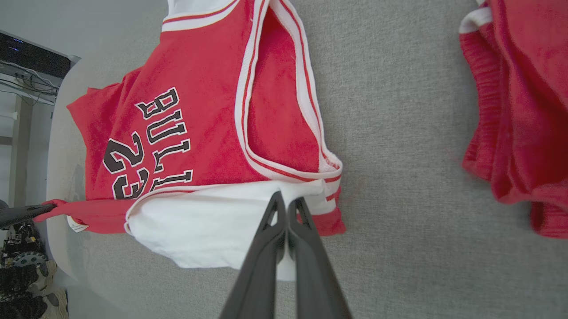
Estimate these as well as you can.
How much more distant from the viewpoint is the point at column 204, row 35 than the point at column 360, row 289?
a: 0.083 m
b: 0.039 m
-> a
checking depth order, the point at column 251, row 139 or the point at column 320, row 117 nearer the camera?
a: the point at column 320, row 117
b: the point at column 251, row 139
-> a
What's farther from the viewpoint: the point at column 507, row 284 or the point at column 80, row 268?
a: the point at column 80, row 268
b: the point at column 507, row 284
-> a
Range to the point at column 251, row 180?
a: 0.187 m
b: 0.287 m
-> a
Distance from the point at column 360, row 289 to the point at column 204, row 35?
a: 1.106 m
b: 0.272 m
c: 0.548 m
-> b
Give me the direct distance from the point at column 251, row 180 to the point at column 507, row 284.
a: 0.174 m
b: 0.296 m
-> a
